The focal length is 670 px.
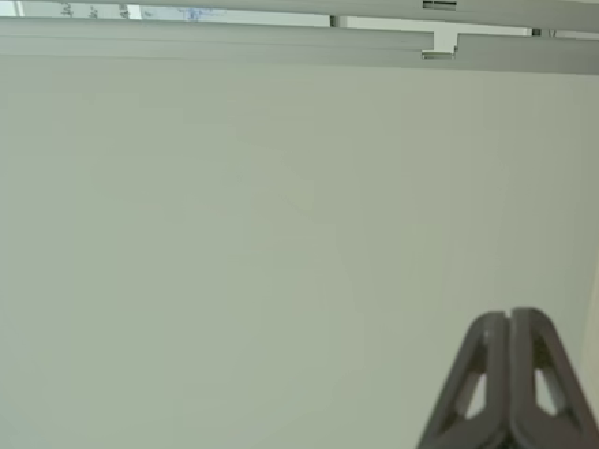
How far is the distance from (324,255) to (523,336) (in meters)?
0.77

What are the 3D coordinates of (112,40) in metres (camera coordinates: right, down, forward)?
(-0.179, -0.183, 0.761)

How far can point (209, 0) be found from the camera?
0.73 metres

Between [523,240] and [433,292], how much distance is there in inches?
5.36

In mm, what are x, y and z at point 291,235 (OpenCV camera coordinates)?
(-8, 14, 851)

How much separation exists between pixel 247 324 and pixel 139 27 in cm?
37.7

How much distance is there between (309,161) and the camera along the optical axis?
0.81m

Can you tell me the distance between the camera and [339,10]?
721mm

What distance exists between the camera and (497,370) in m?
0.09

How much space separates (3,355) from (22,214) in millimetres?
225

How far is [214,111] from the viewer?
31.28 inches

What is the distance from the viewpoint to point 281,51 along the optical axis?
2.436 ft

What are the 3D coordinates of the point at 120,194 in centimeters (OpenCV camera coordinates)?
(-19.7, -3.3, 85.9)

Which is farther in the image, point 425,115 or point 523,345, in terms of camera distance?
point 425,115

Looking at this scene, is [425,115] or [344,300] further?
[344,300]

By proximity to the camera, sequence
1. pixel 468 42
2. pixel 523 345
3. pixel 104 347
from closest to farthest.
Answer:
pixel 523 345
pixel 468 42
pixel 104 347

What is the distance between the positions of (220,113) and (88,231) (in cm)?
22.7

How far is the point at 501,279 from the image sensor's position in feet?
2.73

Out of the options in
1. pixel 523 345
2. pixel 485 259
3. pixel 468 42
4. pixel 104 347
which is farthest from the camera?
pixel 104 347

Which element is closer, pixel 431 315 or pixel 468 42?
pixel 468 42

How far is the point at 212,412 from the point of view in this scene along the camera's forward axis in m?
1.00

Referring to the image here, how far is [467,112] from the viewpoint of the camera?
74.6 centimetres

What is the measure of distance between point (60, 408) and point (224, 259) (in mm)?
352
